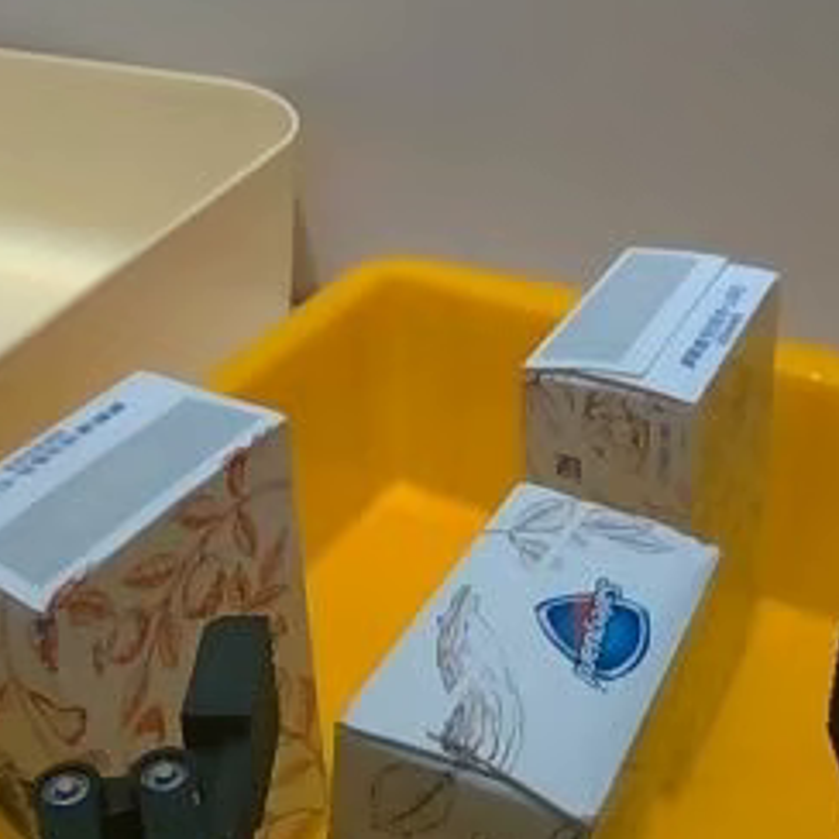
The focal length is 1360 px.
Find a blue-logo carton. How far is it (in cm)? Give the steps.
Location: (538, 685)
Endpoints: (363, 686), (615, 796)
Apparent size = sqrt((615 - 363)^2 + (796 - 686)^2) = 275 px
True size ≈ 3.5 cm
Depth = focal length * true size / apparent size = 1360 * 3.5 / 275 = 17.3 cm
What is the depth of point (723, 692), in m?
0.315
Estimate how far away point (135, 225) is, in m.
0.501
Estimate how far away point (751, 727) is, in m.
0.310
